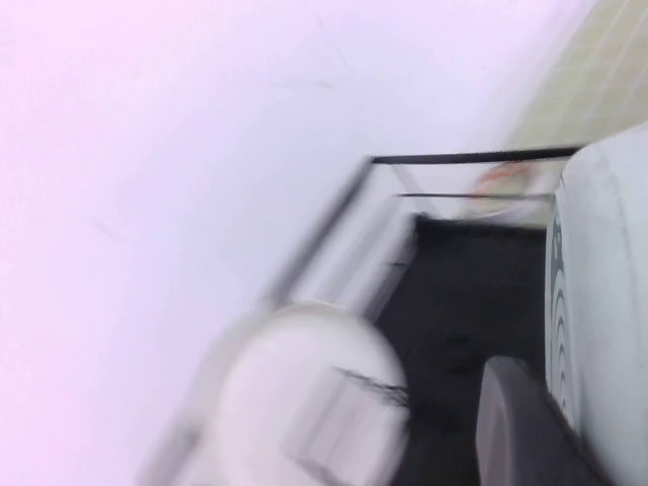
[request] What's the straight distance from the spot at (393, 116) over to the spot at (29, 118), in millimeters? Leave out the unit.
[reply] 389
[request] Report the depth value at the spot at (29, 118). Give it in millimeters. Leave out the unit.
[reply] 515
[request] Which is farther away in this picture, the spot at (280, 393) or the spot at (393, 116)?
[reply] spot at (393, 116)
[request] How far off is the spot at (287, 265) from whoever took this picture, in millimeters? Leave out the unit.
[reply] 642
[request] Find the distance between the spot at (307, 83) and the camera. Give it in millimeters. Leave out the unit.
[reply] 652
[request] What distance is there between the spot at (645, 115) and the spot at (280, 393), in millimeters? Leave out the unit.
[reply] 518
